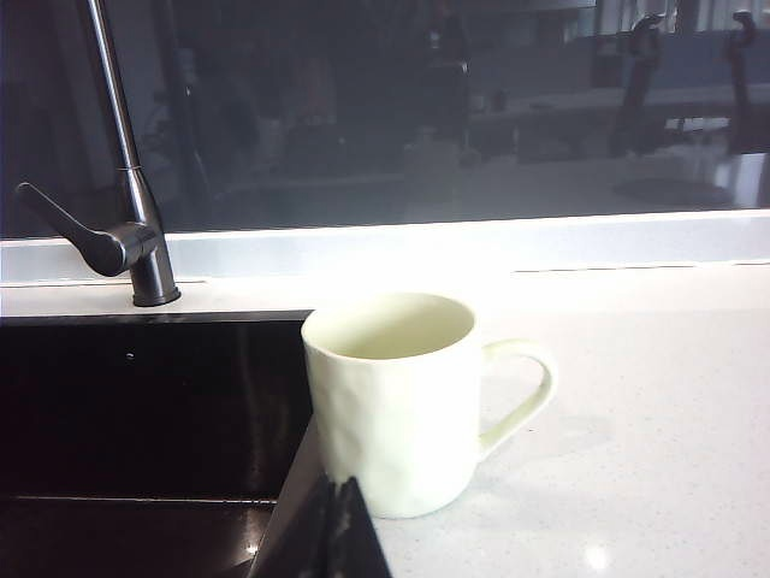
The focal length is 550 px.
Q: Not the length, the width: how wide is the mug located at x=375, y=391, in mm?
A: approx. 118mm
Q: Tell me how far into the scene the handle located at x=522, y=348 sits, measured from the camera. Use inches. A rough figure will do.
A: approx. 11in
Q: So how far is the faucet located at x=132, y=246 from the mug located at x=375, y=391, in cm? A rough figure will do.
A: approx. 38cm
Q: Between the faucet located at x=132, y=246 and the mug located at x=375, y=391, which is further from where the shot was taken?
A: the faucet
